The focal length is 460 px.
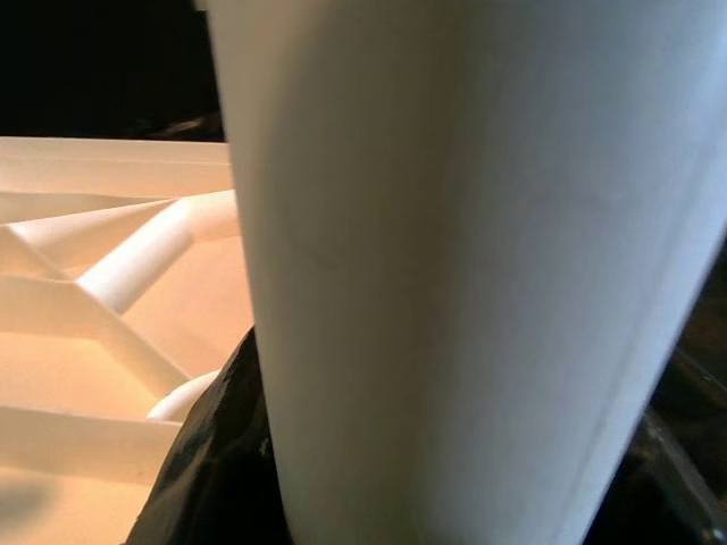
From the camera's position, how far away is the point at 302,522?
0.200ft

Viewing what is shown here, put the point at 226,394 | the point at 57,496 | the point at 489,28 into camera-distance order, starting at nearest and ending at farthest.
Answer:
the point at 489,28
the point at 226,394
the point at 57,496

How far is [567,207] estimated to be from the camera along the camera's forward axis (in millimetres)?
46

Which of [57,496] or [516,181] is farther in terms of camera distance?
[57,496]

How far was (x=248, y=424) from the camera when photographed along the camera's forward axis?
6.1 cm

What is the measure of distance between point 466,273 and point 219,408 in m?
0.04

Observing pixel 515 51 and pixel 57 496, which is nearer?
pixel 515 51

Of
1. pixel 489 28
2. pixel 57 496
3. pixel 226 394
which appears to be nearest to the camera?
pixel 489 28

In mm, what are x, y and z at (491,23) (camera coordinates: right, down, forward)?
(11, -21, 39)

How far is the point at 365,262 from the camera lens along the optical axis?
5.0 centimetres

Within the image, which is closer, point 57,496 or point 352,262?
point 352,262

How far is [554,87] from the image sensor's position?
0.136 ft

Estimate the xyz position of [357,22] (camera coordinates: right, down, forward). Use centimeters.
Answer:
(-0.1, -2.2, 4.1)

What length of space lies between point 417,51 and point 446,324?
0.03m

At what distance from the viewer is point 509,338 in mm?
52

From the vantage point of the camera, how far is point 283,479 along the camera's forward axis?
62 millimetres

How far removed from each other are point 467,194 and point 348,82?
16 mm

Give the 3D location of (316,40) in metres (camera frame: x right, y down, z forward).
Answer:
(-0.004, -0.021, 0.043)

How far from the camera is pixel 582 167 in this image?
0.147ft

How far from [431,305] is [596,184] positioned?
2.1 centimetres

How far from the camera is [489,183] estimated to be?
0.147ft
